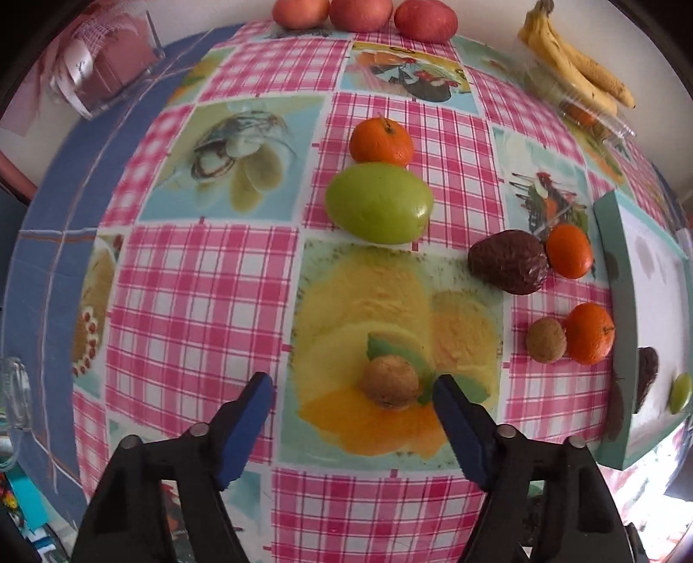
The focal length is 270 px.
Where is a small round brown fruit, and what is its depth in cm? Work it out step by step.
Location: (388, 382)
Endpoints: (379, 406), (403, 358)
Size in the image = √((403 - 379)² + (406 - 358)²) = 54 px
Actual size ≈ 2.3 cm
Distance = focal length × actual size / size in the image = 270 × 2.3 / 54 = 11.5 cm
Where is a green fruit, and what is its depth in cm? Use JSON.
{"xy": [379, 202], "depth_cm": 10.6}
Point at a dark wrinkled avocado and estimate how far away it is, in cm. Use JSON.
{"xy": [511, 260], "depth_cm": 11.2}
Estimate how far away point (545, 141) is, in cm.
15.8
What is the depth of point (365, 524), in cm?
10.7
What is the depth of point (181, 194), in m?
0.136
